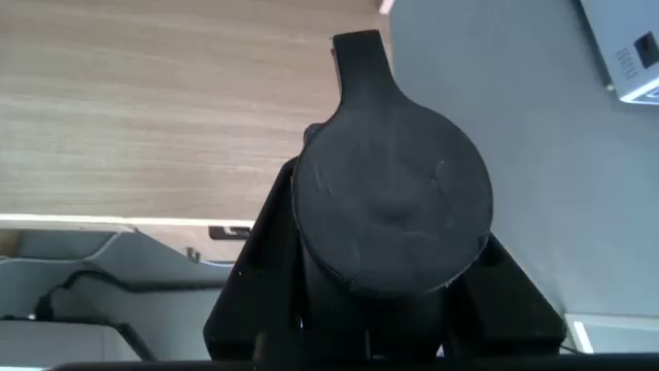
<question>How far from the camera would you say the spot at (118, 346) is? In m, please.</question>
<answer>0.928m</answer>
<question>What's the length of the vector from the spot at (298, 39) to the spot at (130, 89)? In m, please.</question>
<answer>0.233m</answer>
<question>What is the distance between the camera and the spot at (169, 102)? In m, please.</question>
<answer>0.407m</answer>
